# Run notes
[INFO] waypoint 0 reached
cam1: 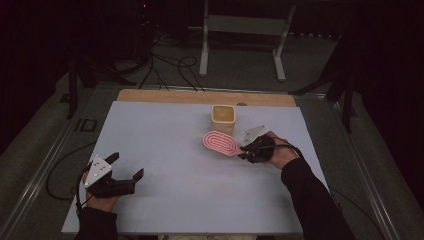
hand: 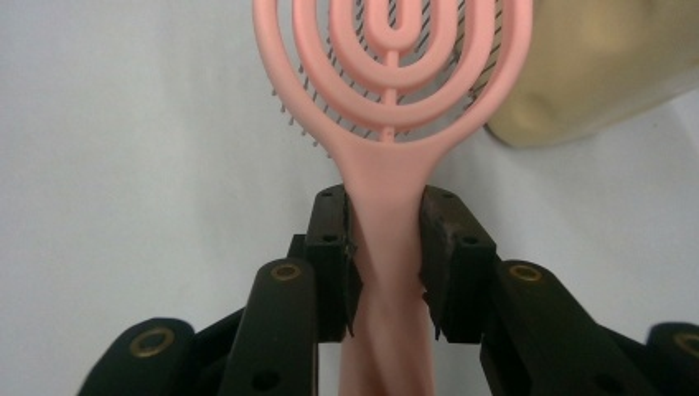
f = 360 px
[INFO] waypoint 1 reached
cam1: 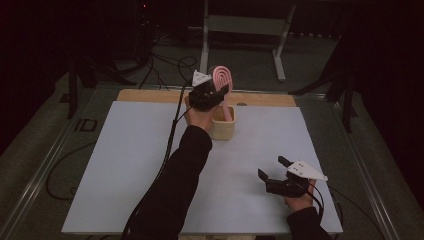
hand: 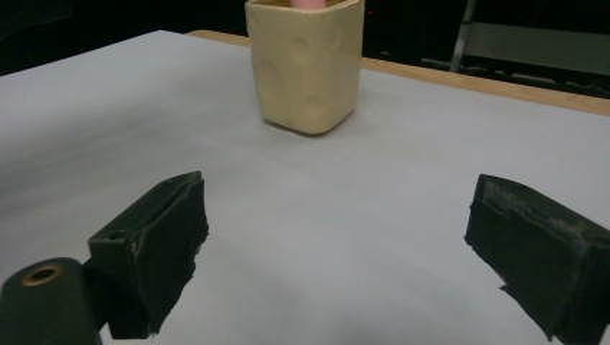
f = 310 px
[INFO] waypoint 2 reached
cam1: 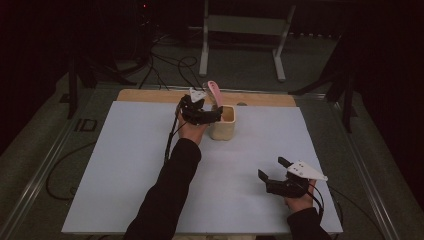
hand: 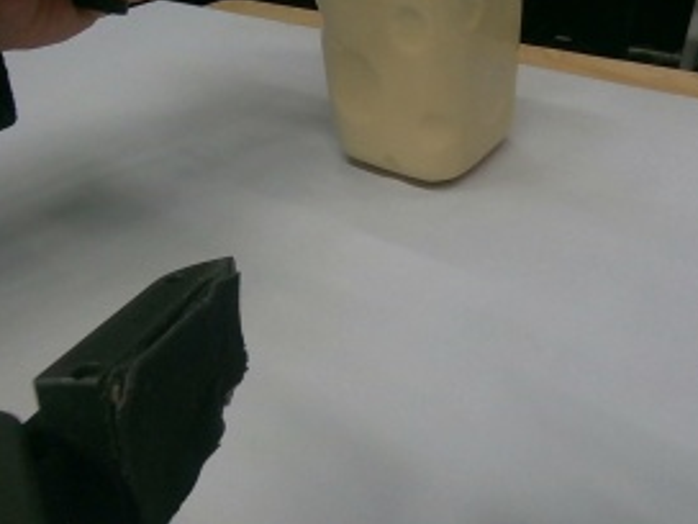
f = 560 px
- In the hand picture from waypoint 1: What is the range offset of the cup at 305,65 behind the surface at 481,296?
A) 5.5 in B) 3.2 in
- B)
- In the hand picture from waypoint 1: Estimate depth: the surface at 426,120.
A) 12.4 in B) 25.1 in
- A)
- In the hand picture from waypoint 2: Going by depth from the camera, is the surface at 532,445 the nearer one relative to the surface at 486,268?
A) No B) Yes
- B)
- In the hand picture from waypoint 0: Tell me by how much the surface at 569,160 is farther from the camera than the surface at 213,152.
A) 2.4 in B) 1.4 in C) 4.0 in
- B)
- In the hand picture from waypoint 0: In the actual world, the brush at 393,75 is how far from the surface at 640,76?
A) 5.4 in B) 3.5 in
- B)
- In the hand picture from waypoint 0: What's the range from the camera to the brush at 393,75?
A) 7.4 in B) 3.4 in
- B)
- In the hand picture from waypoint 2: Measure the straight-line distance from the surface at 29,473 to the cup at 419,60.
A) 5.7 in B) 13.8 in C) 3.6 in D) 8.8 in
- D)
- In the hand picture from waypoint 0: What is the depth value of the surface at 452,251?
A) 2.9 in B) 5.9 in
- A)
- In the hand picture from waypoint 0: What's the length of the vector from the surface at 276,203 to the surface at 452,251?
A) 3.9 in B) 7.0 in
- A)
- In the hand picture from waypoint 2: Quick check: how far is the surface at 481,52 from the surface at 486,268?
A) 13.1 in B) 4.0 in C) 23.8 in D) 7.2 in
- B)
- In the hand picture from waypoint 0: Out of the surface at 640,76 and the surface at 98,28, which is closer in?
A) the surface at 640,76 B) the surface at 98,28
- A)
